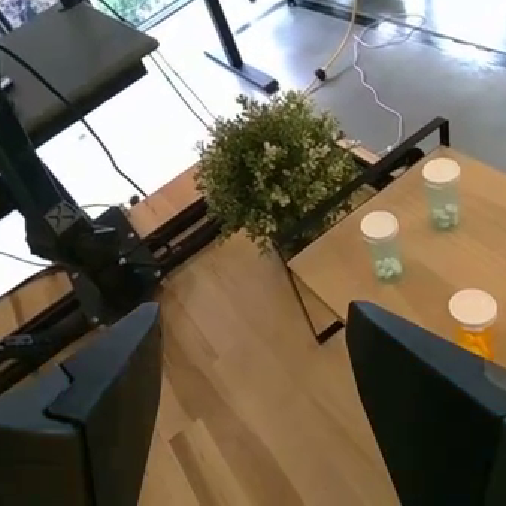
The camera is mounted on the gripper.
### I'd like to know the distance between the white cap at pixel (473, 309) and the black shelf leg at pixel (232, 60). Answer in metres. Roughly is fine.
2.6 m

### what is distance of the white cap at pixel (473, 309) to the camera
Answer in metres. Roughly is fine.
0.3 m

